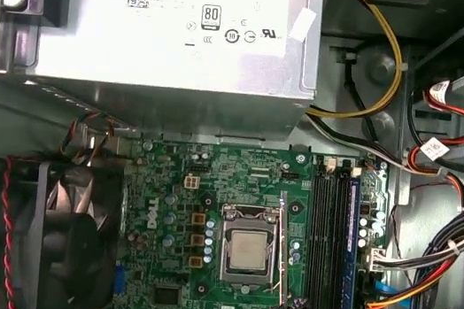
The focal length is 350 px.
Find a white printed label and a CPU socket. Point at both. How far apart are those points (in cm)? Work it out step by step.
White printed label: at (431, 148), depth: about 23.8 cm
CPU socket: at (249, 225), depth: about 29.8 cm
Gap in the image plane: about 14.0 cm
Depth gap = 29.8 - 23.8 = 6.0 cm
Straight-line distance = sqrt(gap in the image plane^2 + depth gap^2) = sqrt(14.0^2 + 6.0^2) = 15.2 cm
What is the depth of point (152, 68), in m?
0.161
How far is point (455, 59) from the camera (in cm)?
24.8
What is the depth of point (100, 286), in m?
0.233
